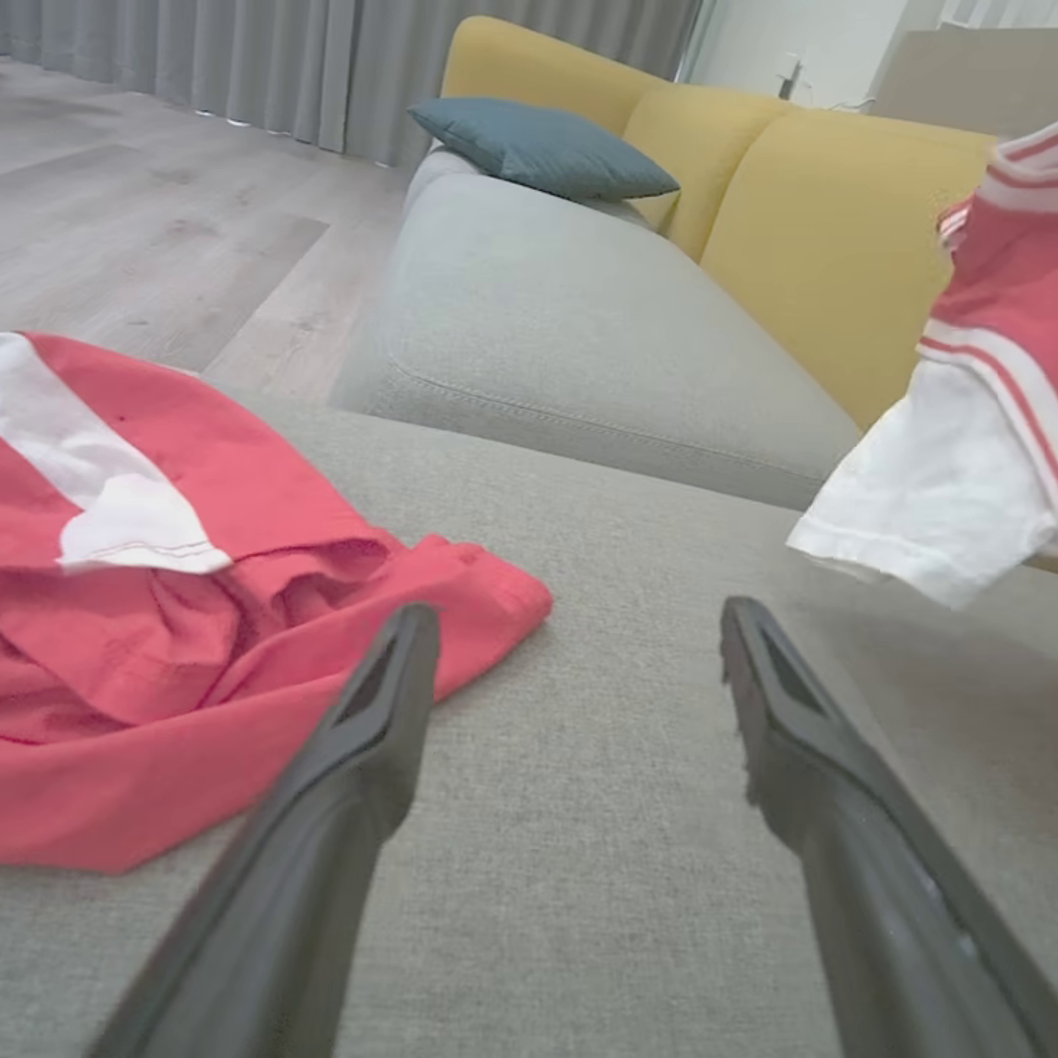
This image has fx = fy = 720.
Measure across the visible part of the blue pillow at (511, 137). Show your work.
True size ≈ 65.1 cm
Opposite edges: (412, 107), (676, 189)
Apparent size = √((676 - 412)² + (189 - 107)²) = 276 px
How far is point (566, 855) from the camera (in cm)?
20.8
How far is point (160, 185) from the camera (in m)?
1.971
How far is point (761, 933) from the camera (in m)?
0.206
